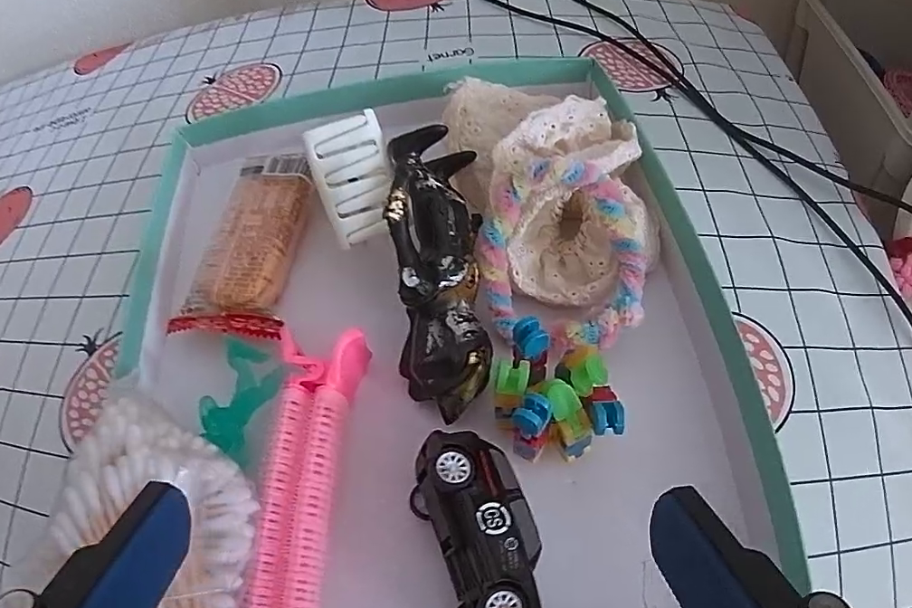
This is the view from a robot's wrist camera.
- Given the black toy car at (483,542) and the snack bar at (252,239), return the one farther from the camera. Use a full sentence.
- Between the black toy car at (483,542) and the snack bar at (252,239), the one lying at greater depth is the snack bar.
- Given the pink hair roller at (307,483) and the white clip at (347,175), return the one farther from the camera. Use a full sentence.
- Between the pink hair roller at (307,483) and the white clip at (347,175), the one lying at greater depth is the white clip.
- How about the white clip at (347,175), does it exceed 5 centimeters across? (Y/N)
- N
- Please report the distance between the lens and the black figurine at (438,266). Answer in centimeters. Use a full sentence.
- The distance from the camera to the black figurine at (438,266) is 19.2 centimeters.
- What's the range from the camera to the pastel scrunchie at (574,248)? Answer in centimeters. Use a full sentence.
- In this image, the depth of the pastel scrunchie at (574,248) is roughly 21.6 centimeters.
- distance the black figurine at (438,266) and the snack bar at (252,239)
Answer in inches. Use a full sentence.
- The vector from the black figurine at (438,266) to the snack bar at (252,239) has a length of 3.4 inches.
